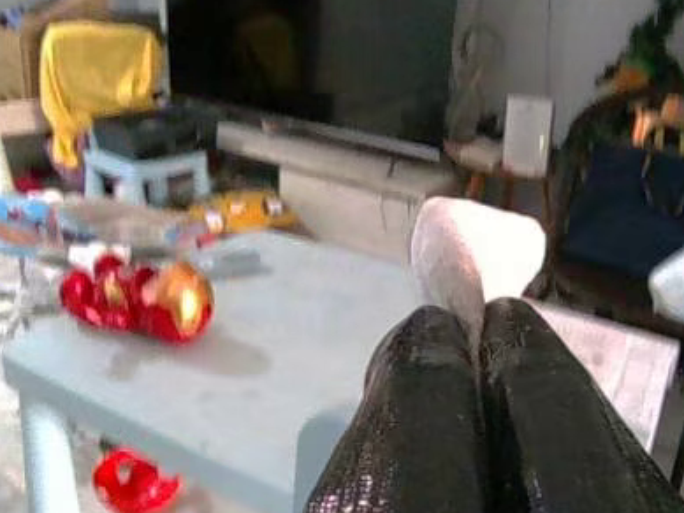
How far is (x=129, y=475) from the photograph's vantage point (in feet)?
4.246

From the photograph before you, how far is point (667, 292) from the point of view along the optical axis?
1171mm

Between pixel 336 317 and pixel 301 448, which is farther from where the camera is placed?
pixel 336 317

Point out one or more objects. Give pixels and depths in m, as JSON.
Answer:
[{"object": "small white scrap", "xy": [470, 245], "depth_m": 0.102}]

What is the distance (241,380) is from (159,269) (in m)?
0.182

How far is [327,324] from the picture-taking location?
972 mm

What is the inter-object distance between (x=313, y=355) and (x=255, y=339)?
0.081 metres

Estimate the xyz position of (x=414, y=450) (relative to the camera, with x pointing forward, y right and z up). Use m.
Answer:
(0.061, 0.006, -0.017)

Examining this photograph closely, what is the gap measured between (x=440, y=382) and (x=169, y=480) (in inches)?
51.57

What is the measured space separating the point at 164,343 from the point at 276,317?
153 mm

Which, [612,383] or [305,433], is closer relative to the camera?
[305,433]

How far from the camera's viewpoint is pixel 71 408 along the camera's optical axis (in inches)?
33.25

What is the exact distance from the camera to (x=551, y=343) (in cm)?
8.2

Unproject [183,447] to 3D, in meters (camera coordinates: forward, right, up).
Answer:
(0.747, -0.161, -0.197)

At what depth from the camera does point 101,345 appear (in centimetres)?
91.2

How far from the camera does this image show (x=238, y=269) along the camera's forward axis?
1.104m

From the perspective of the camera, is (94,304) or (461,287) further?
(94,304)

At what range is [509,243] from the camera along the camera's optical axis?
10.5 centimetres
